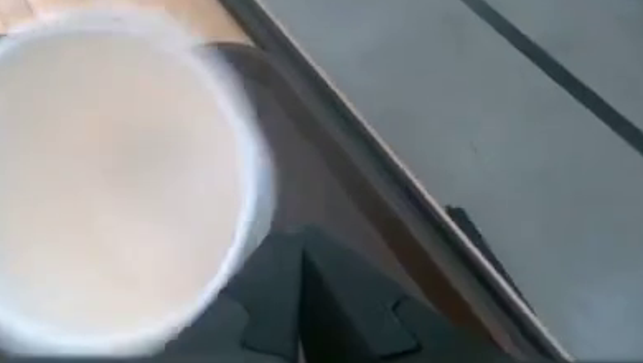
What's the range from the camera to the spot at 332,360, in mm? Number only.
78

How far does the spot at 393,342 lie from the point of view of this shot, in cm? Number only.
6.6

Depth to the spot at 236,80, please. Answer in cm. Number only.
45.6

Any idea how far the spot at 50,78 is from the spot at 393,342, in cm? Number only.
10.5

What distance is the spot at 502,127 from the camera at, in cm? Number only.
168.1

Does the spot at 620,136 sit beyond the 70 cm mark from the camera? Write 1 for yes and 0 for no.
1

